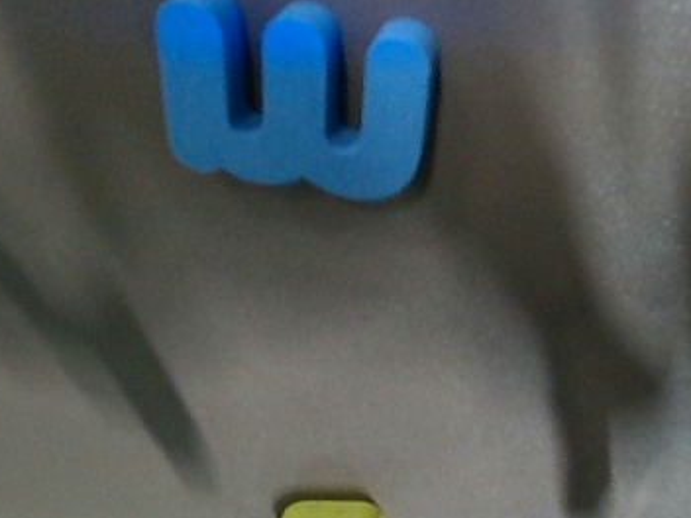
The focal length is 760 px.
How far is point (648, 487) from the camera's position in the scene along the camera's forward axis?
139 millimetres

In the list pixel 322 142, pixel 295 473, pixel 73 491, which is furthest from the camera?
pixel 73 491

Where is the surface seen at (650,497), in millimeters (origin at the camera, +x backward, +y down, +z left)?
(-140, 47, -60)

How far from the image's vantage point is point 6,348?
0.157 meters

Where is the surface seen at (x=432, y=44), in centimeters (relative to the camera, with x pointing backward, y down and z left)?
(-10.4, -2.8, -1.2)

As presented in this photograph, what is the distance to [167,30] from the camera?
0.107m

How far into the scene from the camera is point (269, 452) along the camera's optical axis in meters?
0.157

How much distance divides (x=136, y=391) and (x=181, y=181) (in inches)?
1.99

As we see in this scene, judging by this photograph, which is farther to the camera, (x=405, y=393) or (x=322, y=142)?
(x=405, y=393)

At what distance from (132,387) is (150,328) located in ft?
0.056

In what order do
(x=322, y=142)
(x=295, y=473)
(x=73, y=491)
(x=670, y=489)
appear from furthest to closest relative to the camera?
(x=73, y=491)
(x=295, y=473)
(x=670, y=489)
(x=322, y=142)

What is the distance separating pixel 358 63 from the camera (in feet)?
0.360

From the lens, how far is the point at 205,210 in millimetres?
129

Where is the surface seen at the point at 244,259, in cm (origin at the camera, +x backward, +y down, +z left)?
(-13.2, 0.0, 1.7)

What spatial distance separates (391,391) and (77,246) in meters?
0.060

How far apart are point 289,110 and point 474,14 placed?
0.091ft

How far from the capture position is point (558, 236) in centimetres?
11.6

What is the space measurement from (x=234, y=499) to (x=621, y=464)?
84 millimetres

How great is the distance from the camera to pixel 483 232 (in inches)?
4.67

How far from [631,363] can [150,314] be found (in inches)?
3.40

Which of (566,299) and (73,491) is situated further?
(73,491)

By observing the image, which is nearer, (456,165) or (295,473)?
(456,165)

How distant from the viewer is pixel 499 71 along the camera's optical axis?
10.5 cm
